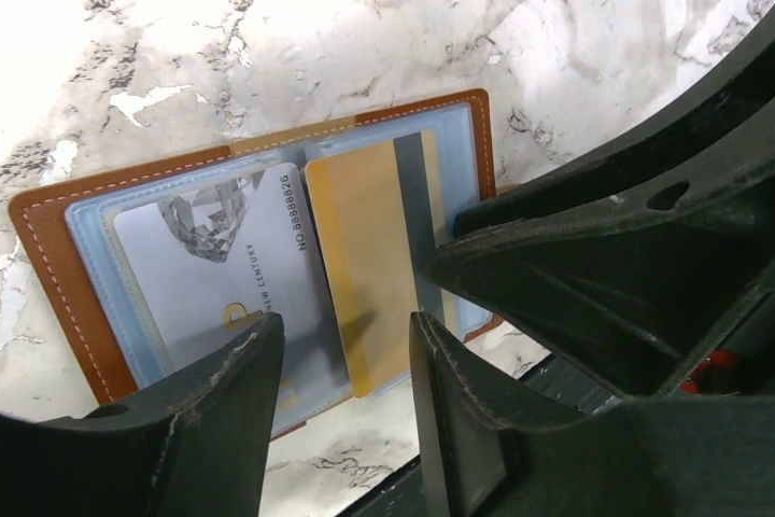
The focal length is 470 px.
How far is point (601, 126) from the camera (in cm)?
22.5
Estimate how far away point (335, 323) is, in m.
0.167
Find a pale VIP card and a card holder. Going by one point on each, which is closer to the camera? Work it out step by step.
Pale VIP card: pixel (219, 242), depth: about 14.1 cm
Card holder: pixel (59, 212), depth: about 12.1 cm
Comparison: 12.1 < 14.1
Closer: card holder
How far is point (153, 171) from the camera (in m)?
0.131
